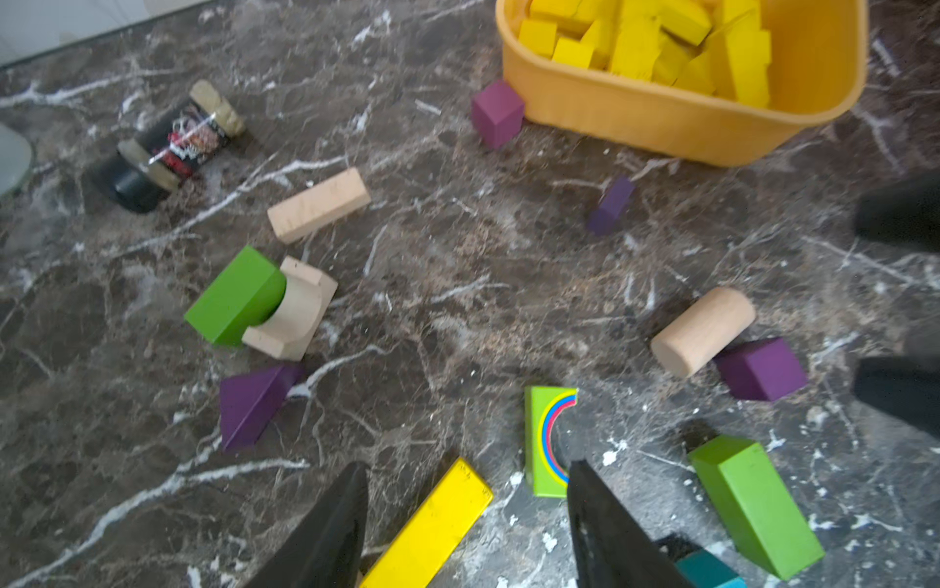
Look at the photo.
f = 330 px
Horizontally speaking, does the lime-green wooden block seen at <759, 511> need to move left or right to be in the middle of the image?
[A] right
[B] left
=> [B]
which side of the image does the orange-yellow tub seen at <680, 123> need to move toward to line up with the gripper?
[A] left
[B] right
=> [A]
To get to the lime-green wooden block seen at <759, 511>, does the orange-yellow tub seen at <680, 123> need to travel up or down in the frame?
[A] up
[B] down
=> [B]
